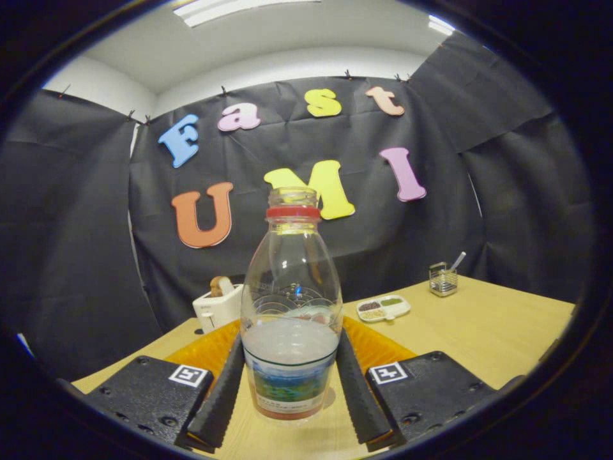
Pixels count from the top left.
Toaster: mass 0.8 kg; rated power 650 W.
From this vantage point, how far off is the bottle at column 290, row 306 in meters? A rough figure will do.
0.09
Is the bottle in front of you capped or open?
The bottle is open, with no cap on its neck.
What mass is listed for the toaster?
0.8 kg
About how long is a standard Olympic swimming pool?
An Olympic swimming pool is 50 metres long.
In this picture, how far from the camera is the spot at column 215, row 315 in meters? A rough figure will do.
0.48
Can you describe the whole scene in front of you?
A clear plastic bottle stands between two black gripper fingers over a light wooden table. Further back on the table are a white toaster, a small divided dish and a little wire basket. Black curtains hang behind, decorated with large colourful letters.
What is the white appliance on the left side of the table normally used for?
Toasting bread
